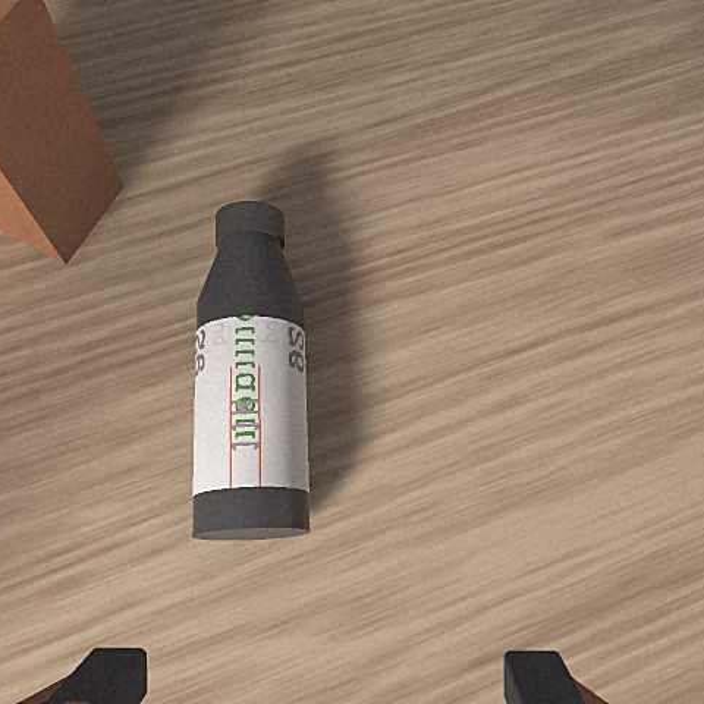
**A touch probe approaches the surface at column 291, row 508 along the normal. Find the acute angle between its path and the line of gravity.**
45°

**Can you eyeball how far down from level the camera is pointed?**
71°

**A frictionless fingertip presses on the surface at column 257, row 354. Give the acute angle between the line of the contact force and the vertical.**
11°

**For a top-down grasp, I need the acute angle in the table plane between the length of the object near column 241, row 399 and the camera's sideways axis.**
87°

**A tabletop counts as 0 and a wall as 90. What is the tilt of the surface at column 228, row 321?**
19°

